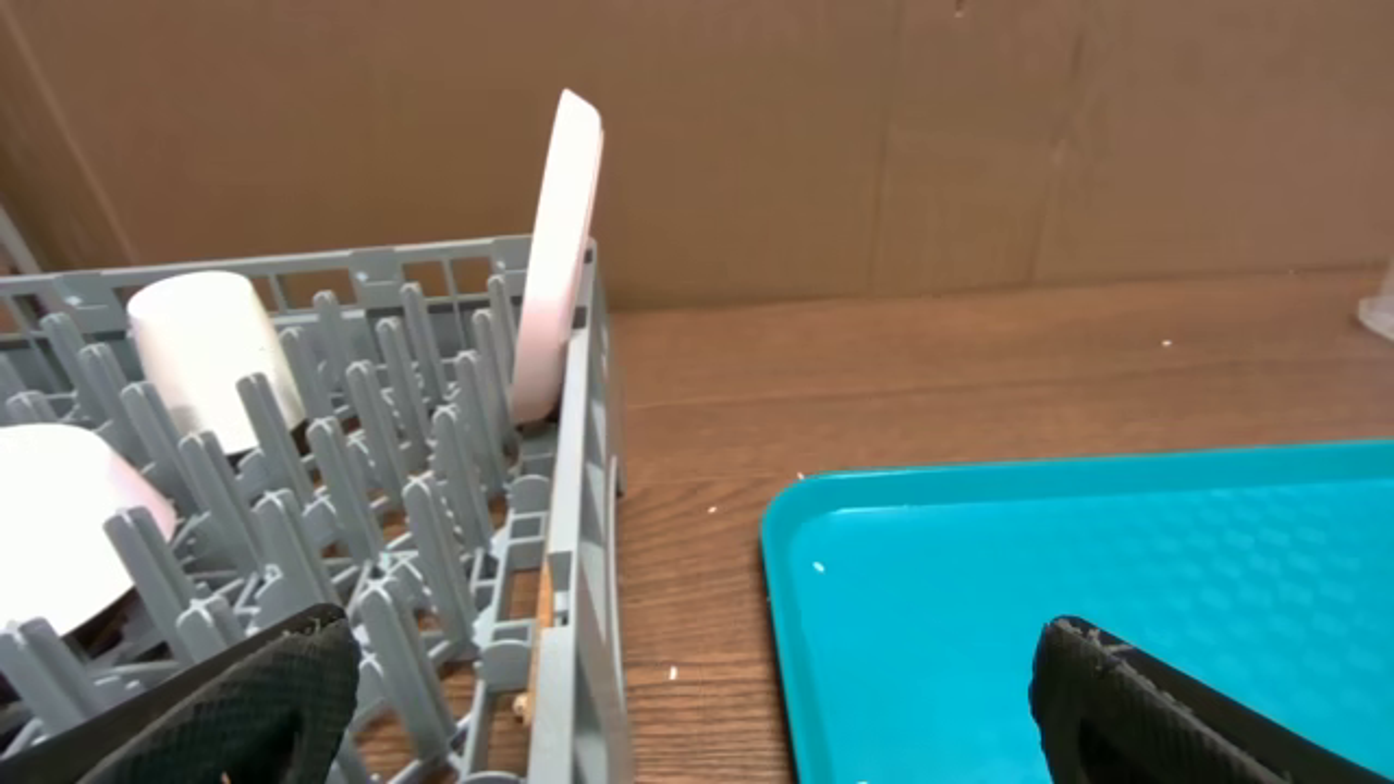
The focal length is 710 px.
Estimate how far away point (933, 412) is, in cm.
45.8
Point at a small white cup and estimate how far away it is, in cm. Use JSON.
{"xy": [203, 351], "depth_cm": 36.4}
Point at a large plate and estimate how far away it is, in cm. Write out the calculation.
Pixel: (556, 251)
Endpoints: (527, 422), (586, 101)
Size in the image = √((586 - 527)² + (422 - 101)²) = 326 px
True size ≈ 15.7 cm
Distance from the camera = focal length × true size / size in the image = 710 × 15.7 / 326 = 34.2 cm
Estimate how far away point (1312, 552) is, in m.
0.330
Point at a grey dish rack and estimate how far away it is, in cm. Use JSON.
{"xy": [571, 547], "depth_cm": 20.9}
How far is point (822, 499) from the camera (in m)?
0.369
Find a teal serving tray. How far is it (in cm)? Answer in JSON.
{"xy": [1090, 547], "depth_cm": 33.9}
